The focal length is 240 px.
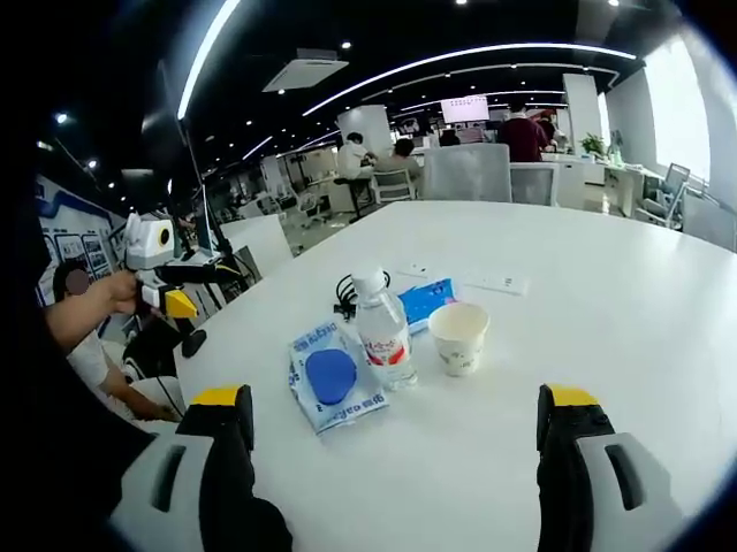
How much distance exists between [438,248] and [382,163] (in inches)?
108.27

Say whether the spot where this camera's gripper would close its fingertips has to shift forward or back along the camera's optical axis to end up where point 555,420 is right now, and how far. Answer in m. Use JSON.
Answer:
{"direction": "back", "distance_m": 0.060}

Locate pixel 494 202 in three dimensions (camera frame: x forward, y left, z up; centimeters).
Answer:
(96.5, -46.3, 34.2)

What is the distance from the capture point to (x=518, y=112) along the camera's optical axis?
7.081ft

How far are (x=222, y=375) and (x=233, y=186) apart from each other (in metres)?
6.628

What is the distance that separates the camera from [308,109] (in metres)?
4.227

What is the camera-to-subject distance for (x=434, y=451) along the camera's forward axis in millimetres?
231

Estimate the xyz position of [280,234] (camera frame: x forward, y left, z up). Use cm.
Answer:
(213.1, 103.4, 44.4)

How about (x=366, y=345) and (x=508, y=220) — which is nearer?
(x=366, y=345)

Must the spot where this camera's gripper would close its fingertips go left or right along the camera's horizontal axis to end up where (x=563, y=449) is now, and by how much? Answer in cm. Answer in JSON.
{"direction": "right", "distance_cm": 4.9}

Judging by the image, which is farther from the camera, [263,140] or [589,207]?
[263,140]

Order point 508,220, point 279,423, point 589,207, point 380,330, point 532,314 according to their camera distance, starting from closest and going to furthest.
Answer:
point 380,330, point 279,423, point 532,314, point 508,220, point 589,207

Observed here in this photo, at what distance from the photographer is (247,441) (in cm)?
6.8

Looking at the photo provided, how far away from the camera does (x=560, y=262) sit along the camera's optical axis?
0.484 m

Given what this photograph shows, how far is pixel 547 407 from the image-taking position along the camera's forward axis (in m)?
0.078

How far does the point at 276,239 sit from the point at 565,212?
7.298 ft

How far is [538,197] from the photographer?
1.128 m

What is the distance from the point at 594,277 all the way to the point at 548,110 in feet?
20.194

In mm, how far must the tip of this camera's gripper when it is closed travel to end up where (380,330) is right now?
130

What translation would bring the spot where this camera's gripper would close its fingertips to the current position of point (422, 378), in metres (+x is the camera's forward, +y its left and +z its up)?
(0.201, -0.036, -0.086)

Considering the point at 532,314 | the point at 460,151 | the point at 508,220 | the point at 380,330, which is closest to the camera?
the point at 380,330

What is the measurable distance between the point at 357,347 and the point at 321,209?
5.052 meters

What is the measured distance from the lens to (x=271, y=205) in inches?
219.78

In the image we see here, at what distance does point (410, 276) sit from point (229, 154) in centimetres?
679.3

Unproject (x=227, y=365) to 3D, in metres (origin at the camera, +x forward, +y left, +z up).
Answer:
(0.426, 0.355, -0.186)

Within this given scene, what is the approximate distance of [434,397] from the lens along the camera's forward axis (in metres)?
0.298

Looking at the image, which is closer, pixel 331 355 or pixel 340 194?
pixel 331 355
